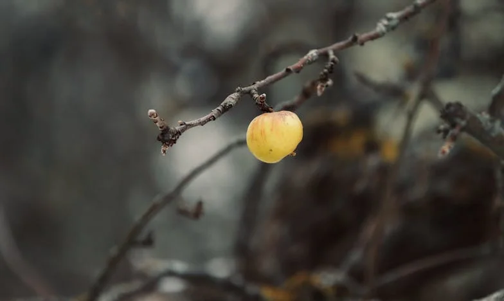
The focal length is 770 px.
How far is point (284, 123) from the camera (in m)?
0.527
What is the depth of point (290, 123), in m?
0.530
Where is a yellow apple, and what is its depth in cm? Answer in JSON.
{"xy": [274, 136], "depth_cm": 52.3}
